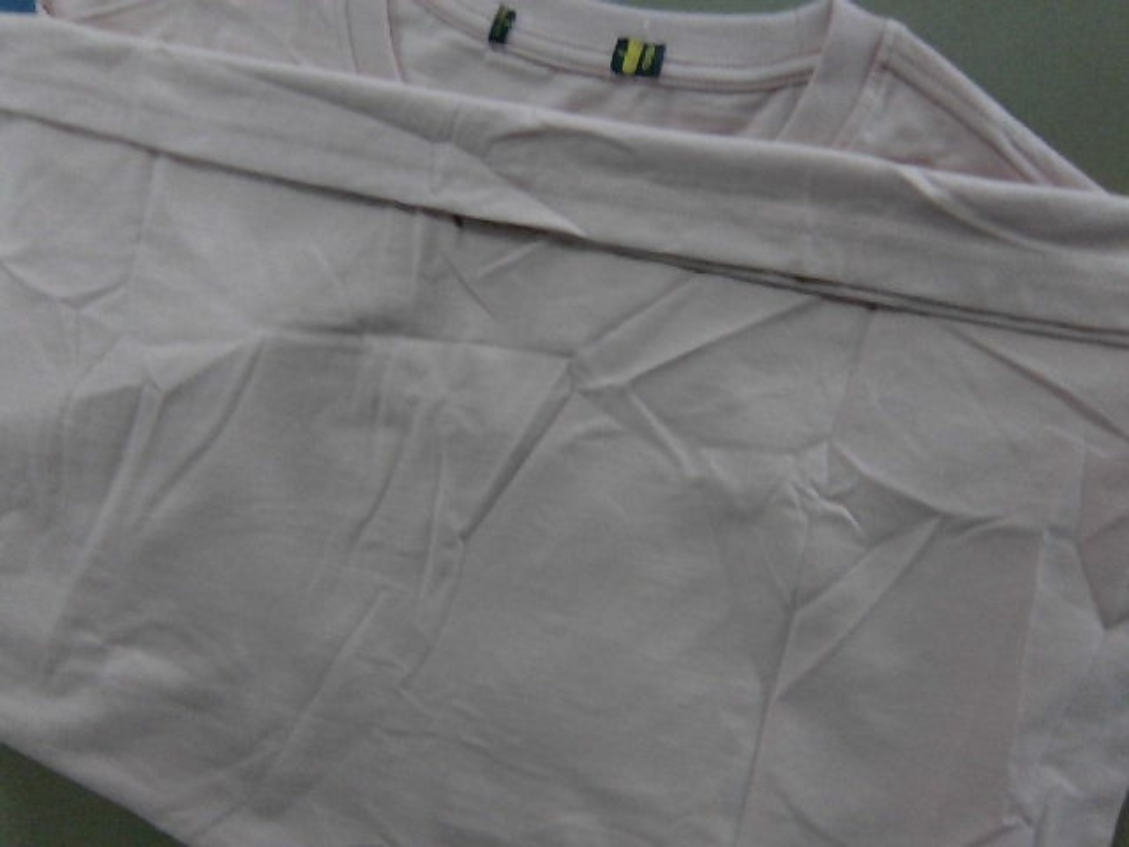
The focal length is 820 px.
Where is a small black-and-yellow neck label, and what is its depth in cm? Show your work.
Pixel: (637, 57)
Edges: (612, 53), (661, 63)
Size in the image = √((661 − 612)² + (63 − 53)²) = 50 px
True size ≈ 1.7 cm
Depth = focal length × true size / size in the image = 820 × 1.7 / 50 = 27.9 cm
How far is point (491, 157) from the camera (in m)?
0.29
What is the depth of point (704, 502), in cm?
27.4
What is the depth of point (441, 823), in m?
0.30
